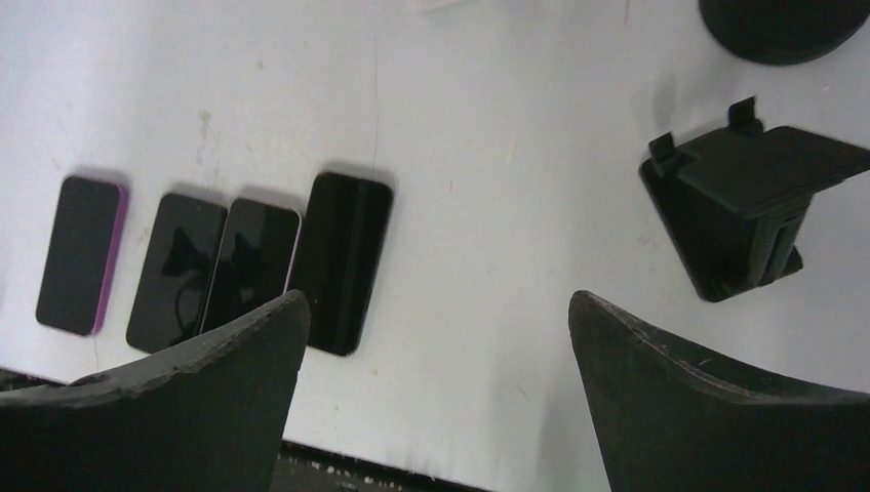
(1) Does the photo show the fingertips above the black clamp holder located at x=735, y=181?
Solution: no
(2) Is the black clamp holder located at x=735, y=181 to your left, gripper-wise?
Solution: no
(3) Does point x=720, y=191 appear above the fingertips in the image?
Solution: yes
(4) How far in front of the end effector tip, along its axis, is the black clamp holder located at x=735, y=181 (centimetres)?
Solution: 10 centimetres
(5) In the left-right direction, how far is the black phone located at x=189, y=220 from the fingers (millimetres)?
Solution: left 223 millimetres
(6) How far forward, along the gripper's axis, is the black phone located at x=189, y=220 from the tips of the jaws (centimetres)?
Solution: 19 centimetres
